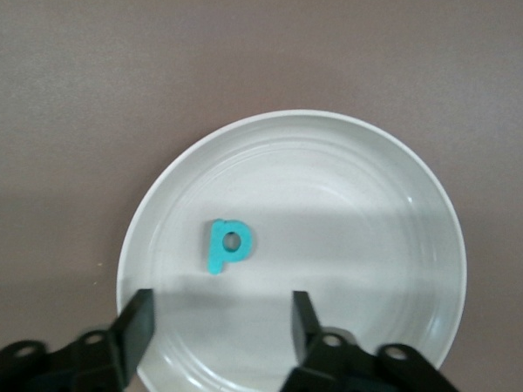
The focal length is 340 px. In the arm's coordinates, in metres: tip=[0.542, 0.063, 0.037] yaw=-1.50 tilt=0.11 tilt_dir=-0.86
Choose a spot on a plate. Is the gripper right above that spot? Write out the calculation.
Plate: pixel (358, 236)
Spot straight below the gripper: (222, 281)
Error right in the image ~ 0.083 m
Error up in the image ~ 0.024 m
Image right, in the arm's axes = (cos(yaw), sin(yaw)) = (cos(-1.50), sin(-1.50)) = (0.071, -0.997)
Image up, in the arm's axes = (-sin(yaw), cos(yaw)) = (0.997, 0.071)
Move = error right * image right + error up * image up = 0.083 * (0.071, -0.997) + 0.024 * (0.997, 0.071) = (0.030, -0.081) m
Target = tip + move = (0.542, 0.063) + (0.030, -0.081) = (0.572, -0.018) m
Distance to move = sqrt(0.030**2 + (-0.081)**2) = 0.086 m
Lined up (within 0.02 m)? 0.086 >= 0.02, so no
